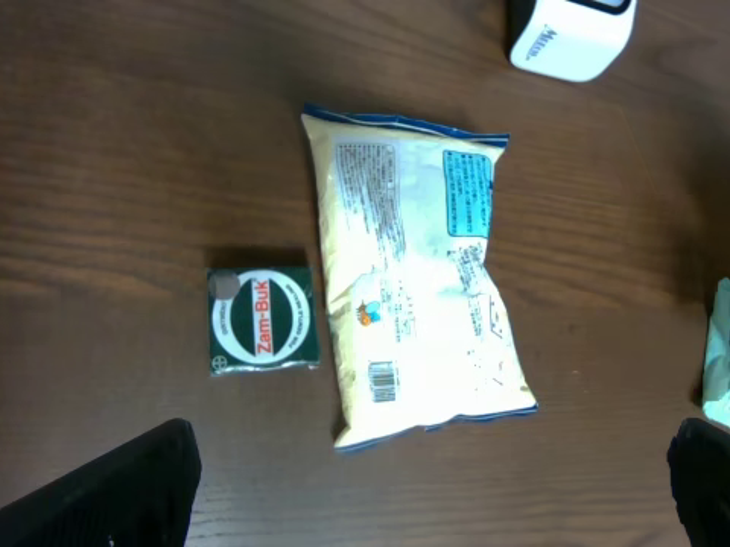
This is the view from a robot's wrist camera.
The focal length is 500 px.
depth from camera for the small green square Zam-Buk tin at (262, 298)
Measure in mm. It's about 295 millimetres away.
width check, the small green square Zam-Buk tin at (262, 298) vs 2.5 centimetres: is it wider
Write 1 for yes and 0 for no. 1
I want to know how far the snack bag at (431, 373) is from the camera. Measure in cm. I'd estimate 30.5 centimetres.
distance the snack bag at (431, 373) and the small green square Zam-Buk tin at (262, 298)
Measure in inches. They're about 4.4 inches apart.
